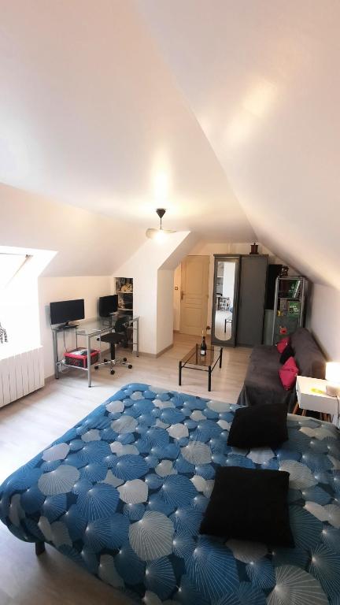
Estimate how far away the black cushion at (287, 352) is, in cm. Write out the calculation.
Edge pixels: (279, 361), (293, 350)
Actual size ≈ 23.8 cm
Apparent size = sqrt((293 - 279)^2 + (361 - 350)^2) = 18 px
Focal length ≈ 270 px
Depth = focal length * actual size / apparent size = 270 * 23.8 / 18 = 357.0 cm
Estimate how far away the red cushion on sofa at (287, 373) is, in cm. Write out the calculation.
Edge pixels: (294, 357), (284, 388)
Actual size ≈ 36.4 cm
Apparent size = sqrt((294 - 284)^2 + (388 - 357)^2) = 33 px
Depth = focal length * actual size / apparent size = 270 * 36.4 / 33 = 297.8 cm
